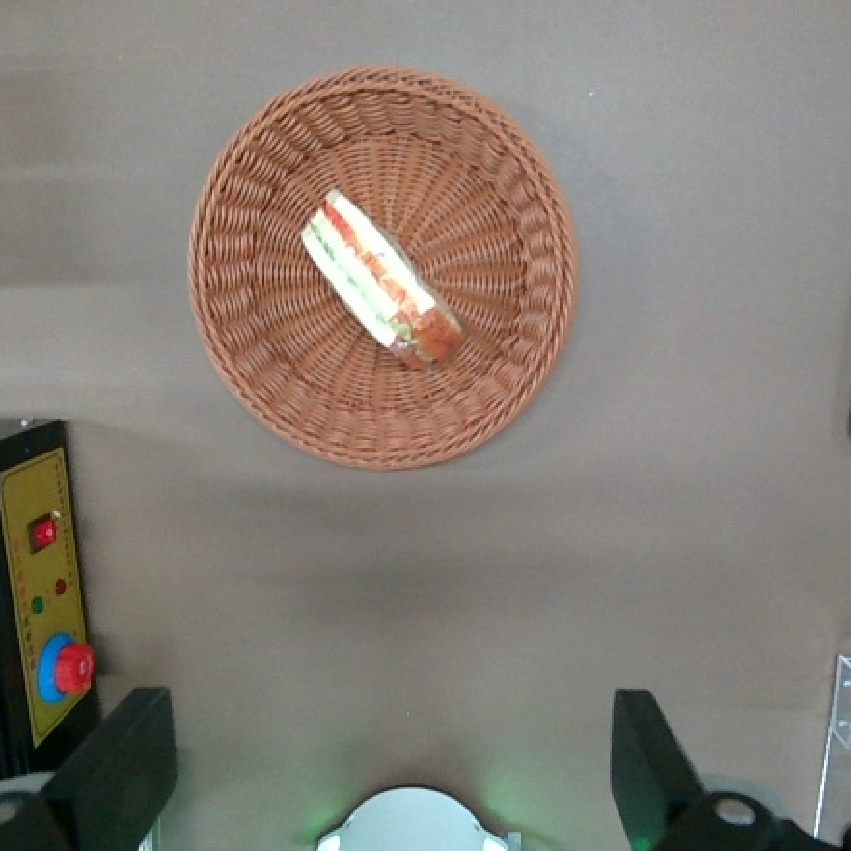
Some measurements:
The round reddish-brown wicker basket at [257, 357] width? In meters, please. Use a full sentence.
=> In reality, the round reddish-brown wicker basket at [257, 357] is 0.292 meters wide.
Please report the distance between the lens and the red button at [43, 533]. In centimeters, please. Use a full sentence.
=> From the viewpoint of this photo, the red button at [43, 533] is 60.4 centimeters away.
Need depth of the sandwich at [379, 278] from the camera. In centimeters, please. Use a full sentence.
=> The sandwich at [379, 278] appears at a camera distance of 51.5 centimeters.
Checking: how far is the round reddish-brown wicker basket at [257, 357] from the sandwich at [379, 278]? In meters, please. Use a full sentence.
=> The 3D distance between the round reddish-brown wicker basket at [257, 357] and the sandwich at [379, 278] comes to 0.146 meters.
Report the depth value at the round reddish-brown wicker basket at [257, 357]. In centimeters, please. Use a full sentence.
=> The z-distance from the camera to the round reddish-brown wicker basket at [257, 357] is 60.5 centimeters.
